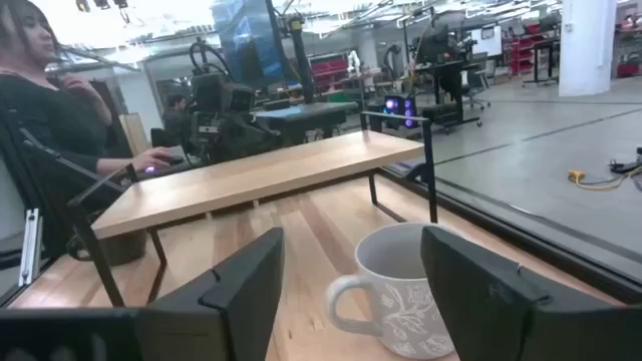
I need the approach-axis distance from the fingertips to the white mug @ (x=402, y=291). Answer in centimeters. 11.1 centimeters
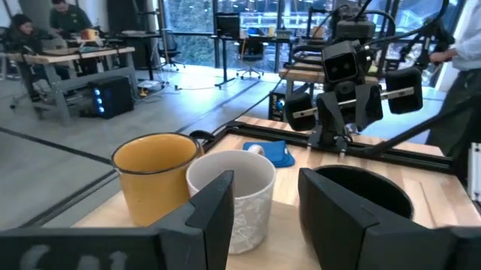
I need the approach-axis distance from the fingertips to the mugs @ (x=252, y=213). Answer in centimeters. 12.1 centimeters
